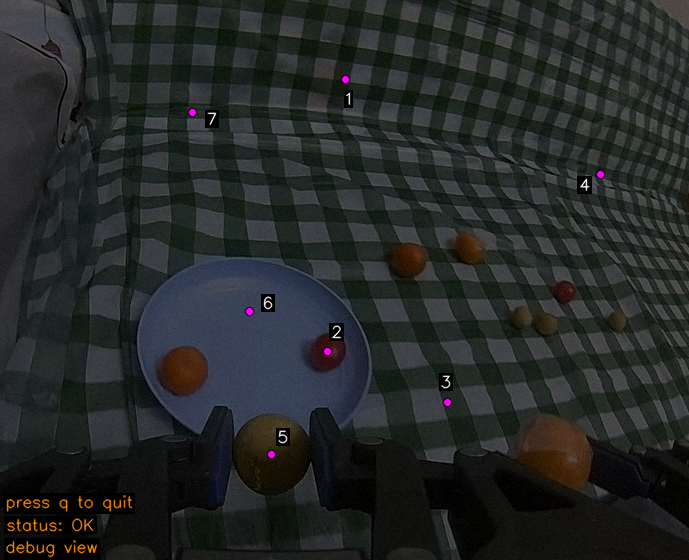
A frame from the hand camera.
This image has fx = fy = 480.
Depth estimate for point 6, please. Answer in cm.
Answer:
42.4 centimetres
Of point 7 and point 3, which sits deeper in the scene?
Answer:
point 7
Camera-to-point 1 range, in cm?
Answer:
68.9 centimetres
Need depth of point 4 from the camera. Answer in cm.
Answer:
91.3 centimetres
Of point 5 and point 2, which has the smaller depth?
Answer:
point 5
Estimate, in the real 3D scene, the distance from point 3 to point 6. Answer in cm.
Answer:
19.9 centimetres
